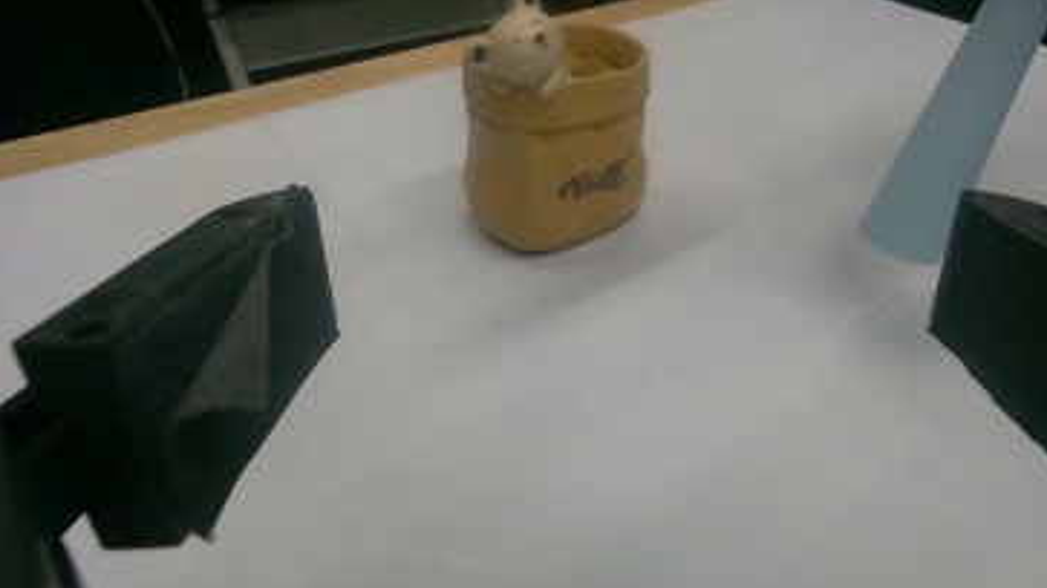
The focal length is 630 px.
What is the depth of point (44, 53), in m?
1.241
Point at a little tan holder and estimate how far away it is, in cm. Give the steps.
Position in the image: (558, 165)
Endpoints: (467, 139), (640, 135)
Size in pixels = sqrt((640 - 467)^2 + (139 - 135)^2) = 173 px
Real size ≈ 7.3 cm
Distance = focal length * real size / size in pixels = 630 * 7.3 / 173 = 26.6 cm
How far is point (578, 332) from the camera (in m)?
0.241
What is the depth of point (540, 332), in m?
0.241
